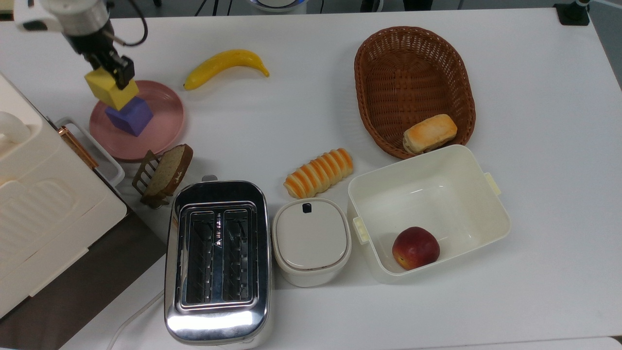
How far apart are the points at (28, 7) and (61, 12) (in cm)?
6.0
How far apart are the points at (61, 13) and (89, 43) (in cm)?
7.5
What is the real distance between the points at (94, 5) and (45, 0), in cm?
6.1
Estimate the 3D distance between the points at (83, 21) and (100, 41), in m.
0.06
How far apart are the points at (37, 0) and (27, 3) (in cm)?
1.7
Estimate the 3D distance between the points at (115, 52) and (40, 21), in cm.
12.5
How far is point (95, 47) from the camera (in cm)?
70.2
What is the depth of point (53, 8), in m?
0.61
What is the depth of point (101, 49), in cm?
71.2
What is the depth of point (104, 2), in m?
0.66
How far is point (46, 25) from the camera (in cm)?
64.0
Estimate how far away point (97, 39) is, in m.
0.69
